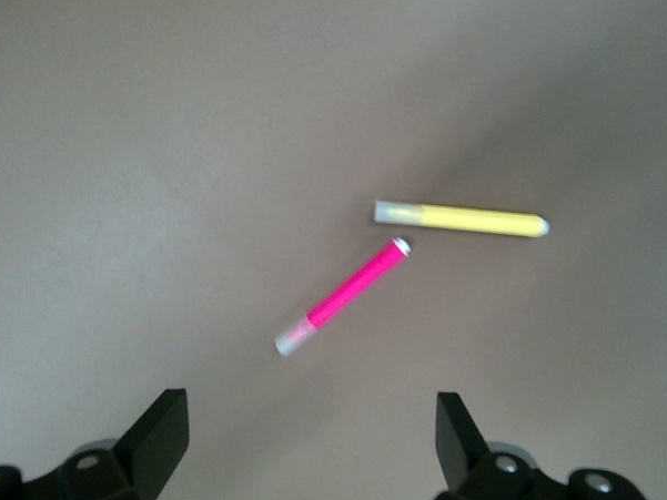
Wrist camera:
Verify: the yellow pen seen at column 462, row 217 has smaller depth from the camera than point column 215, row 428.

Yes

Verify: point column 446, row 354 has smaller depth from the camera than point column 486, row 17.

No

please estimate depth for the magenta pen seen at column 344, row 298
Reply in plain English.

The depth is 34.7 cm.

